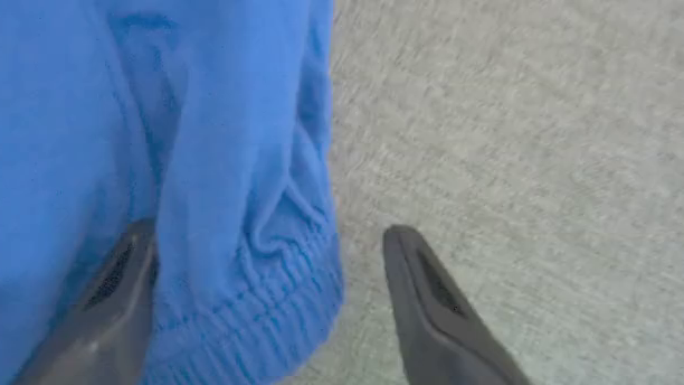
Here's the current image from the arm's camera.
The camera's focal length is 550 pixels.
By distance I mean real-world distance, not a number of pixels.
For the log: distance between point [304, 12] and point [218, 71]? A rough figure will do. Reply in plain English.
2 centimeters or so.
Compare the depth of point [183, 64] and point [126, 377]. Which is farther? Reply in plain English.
Point [183, 64] is more distant.
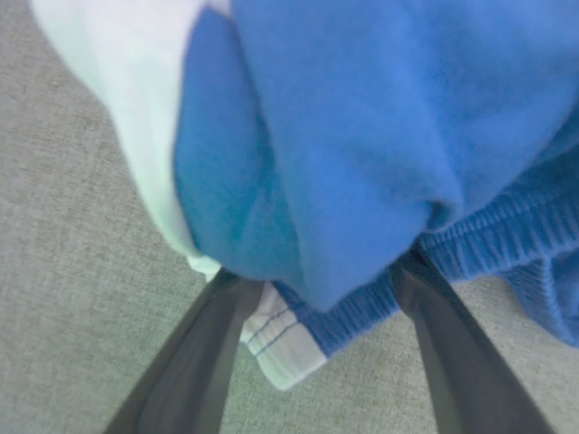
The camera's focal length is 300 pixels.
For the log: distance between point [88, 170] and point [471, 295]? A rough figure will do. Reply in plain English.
16 centimeters or so.
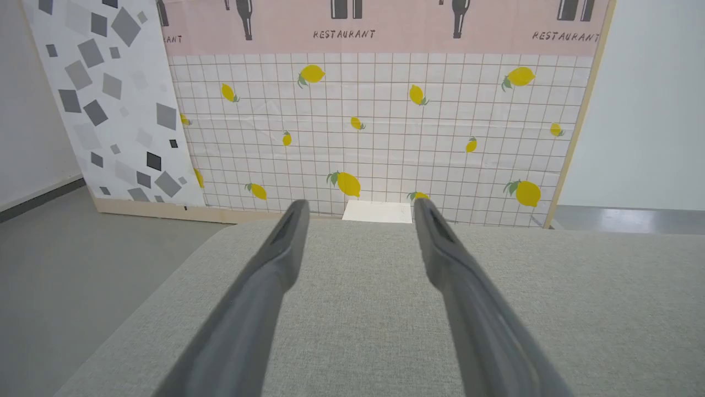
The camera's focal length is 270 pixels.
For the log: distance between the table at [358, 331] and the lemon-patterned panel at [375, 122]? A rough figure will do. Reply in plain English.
69 centimeters or so.
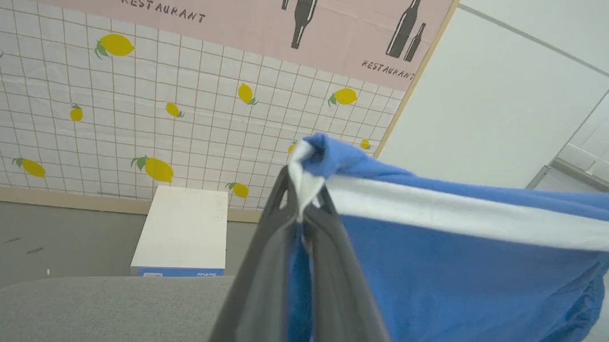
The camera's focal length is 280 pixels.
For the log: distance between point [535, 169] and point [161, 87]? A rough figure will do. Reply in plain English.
185 centimeters or so.
